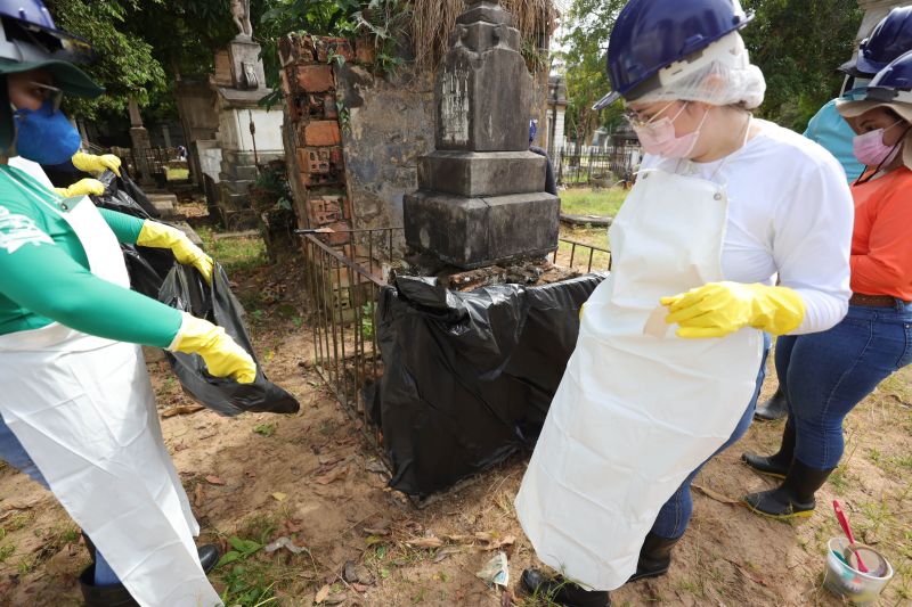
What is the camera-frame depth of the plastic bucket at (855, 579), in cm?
184.8
